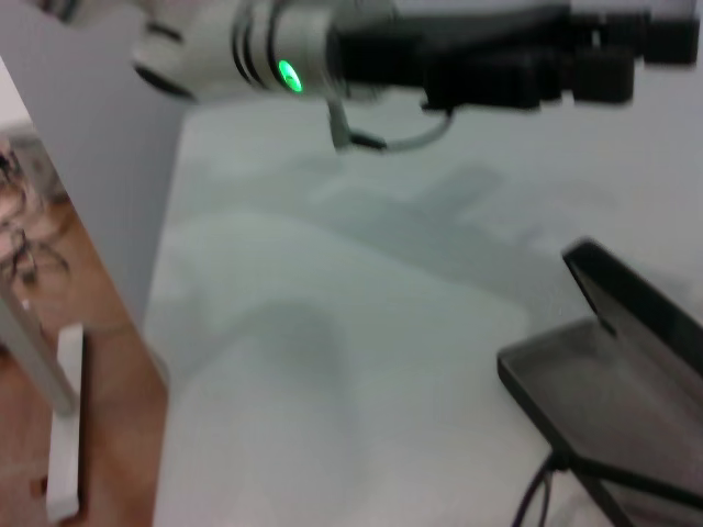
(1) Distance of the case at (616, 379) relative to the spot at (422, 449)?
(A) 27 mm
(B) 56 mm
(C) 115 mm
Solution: C
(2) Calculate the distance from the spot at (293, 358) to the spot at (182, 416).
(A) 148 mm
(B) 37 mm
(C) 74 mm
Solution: C
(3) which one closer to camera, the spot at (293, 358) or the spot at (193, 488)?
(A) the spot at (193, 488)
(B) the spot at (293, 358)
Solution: A
